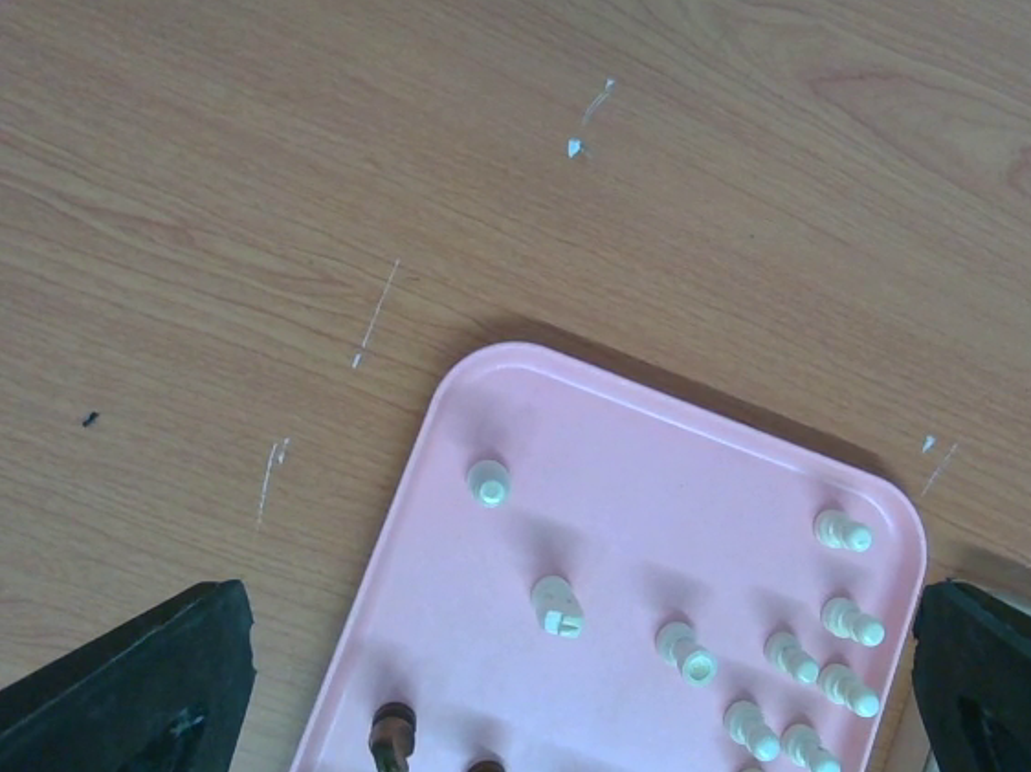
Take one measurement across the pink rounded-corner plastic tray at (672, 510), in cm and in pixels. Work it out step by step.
Actual size: about 22.0 cm
Edge pixels: (370, 559), (869, 749)
Apparent size = sqrt((869 - 370)^2 + (749 - 559)^2) = 534 px
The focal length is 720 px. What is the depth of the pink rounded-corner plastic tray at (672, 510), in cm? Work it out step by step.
Depth = focal length * actual size / apparent size = 720 * 22.0 / 534 = 29.7 cm
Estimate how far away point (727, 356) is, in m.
0.310
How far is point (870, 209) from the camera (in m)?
0.325
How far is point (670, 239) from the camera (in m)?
0.308
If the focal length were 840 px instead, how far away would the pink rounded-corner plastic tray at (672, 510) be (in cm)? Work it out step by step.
Depth = focal length * actual size / apparent size = 840 * 22.0 / 534 = 34.6 cm
